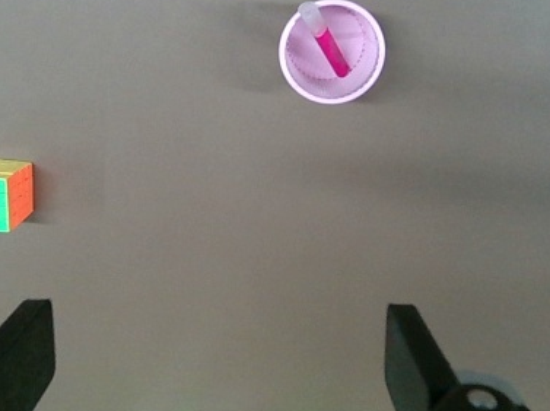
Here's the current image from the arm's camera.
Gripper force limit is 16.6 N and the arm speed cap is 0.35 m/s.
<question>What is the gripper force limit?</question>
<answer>16.6 N</answer>
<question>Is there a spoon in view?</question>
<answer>No, there is no spoon in view.</answer>
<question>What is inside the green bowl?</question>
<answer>The bowl is pale pink or lilac, not green, and it holds a pink marker with a whitish end.</answer>
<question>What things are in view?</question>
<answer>A round bowl, a pink marker, a colorful cube and black gripper fingers.</answer>
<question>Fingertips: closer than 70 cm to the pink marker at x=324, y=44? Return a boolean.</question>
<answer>True</answer>
